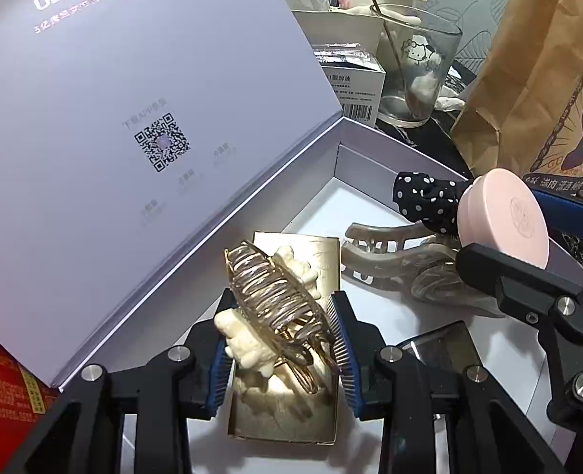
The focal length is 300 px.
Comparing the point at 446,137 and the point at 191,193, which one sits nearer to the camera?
the point at 191,193

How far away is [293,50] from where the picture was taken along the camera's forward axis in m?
0.144

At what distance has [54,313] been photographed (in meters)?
0.086

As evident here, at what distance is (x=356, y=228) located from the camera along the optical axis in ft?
0.558

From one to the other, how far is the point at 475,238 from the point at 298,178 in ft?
0.347

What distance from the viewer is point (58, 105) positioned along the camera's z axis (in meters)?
0.077

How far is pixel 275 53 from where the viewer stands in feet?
0.448

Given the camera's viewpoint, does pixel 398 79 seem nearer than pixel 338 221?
No

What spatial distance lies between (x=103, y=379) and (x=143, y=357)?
2.95 inches

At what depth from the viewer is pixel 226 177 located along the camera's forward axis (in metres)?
0.130

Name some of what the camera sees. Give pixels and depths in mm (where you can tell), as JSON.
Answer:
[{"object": "open white gift box", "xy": [360, 165], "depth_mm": 197}, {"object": "round pink compact", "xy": [505, 223], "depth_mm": 92}, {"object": "brown paper bag", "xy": [563, 64]}, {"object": "gold card box", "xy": [307, 406], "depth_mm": 105}, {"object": "spoon", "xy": [391, 39], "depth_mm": 191}, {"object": "polka-dot hair tie", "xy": [428, 199]}]

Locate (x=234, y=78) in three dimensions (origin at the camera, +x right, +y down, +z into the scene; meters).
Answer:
(-0.027, -0.075, 0.124)

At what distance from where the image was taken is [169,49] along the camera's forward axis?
10.1 cm

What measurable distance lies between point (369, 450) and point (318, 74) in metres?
0.216

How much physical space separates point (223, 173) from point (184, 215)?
26 mm

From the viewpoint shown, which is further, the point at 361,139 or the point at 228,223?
the point at 361,139

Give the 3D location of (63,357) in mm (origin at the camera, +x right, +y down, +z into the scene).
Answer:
(-94, 52, 88)

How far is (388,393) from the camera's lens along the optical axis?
0.068 m
